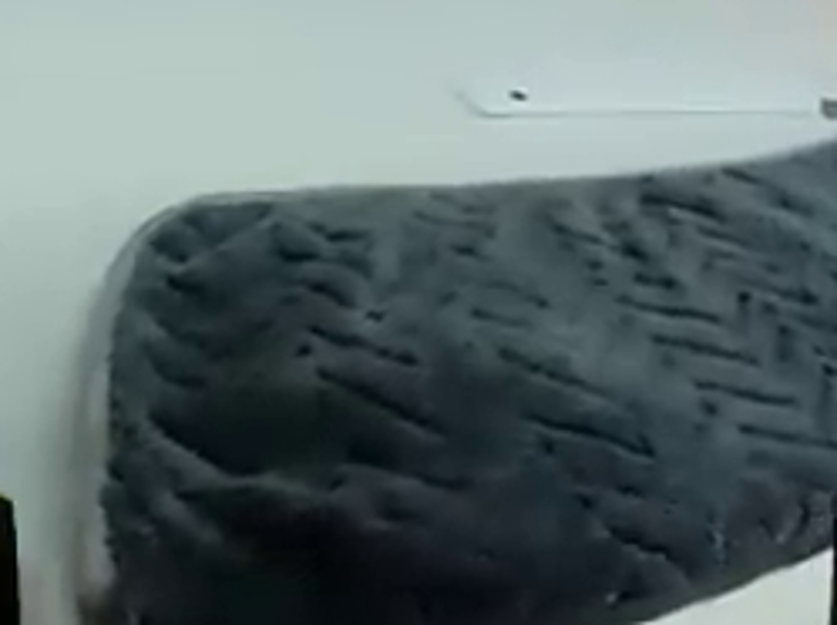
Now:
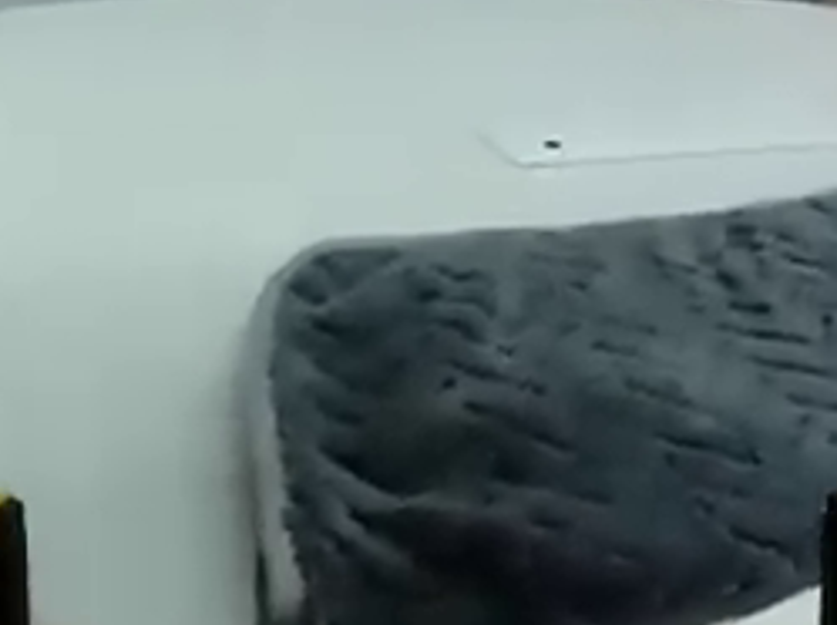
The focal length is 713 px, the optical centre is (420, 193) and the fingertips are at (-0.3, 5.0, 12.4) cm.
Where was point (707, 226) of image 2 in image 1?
[616, 192]
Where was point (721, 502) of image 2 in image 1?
[603, 498]
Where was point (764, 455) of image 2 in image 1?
[659, 446]
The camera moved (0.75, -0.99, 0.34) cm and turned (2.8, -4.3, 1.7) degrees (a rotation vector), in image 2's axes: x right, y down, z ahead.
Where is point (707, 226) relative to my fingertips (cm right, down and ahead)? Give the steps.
Same point in image 1: (616, 192)
Lens distortion: too large to triangulate
Estimated depth ≈ 27.8 cm
Right of the camera ≈ 11.9 cm
Down from the camera ≈ 1.4 cm
From the fingertips = (right, down, depth) − fingertips = (11.9, 1.4, 27.8) − (-0.3, 5.0, 12.4) = (12.2, -3.6, 15.4) cm
Is that point where the fingertips would close? no
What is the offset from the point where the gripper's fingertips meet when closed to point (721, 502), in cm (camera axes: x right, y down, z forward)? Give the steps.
Same point in image 1: (603, 498)
Lens distortion: too large to triangulate
Estimated depth ≈ 14.8 cm
Right of the camera ≈ 7.2 cm
Down from the camera ≈ 7.4 cm
From the fingertips = (right, down, depth) − fingertips = (7.2, 7.4, 14.8) − (-0.3, 5.0, 12.4) = (7.5, 2.4, 2.4) cm
Is that point where the fingertips would close? no
